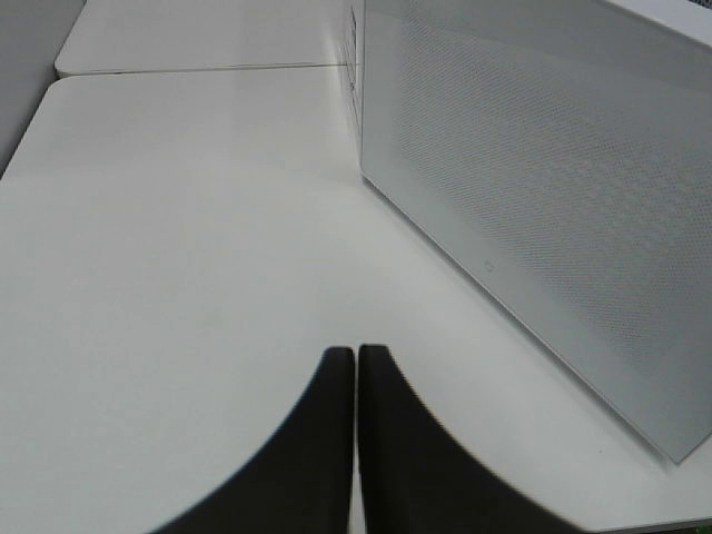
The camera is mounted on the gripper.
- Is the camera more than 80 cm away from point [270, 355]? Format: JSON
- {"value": false}
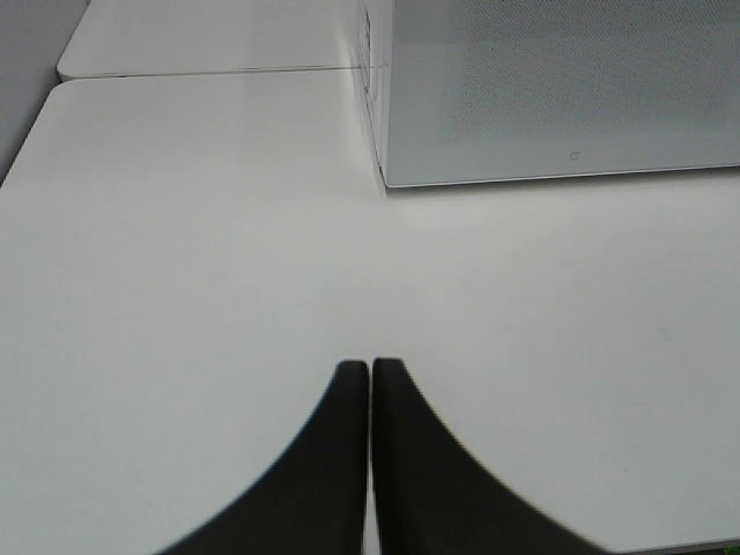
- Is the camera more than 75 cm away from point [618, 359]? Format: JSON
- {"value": false}
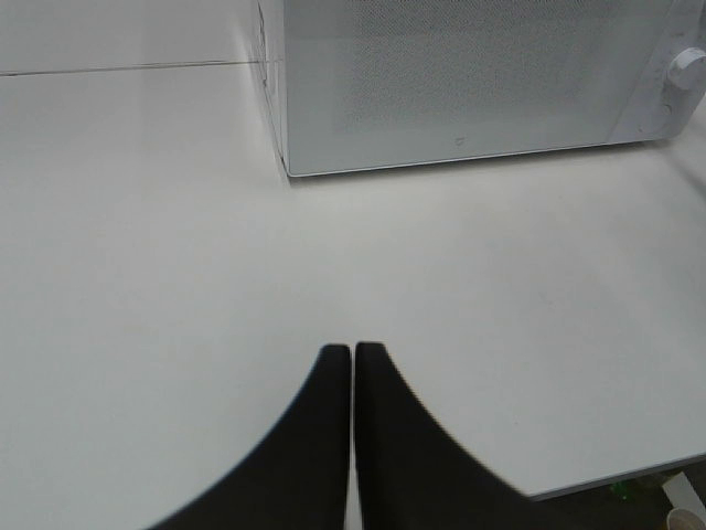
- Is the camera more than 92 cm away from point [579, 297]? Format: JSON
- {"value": false}
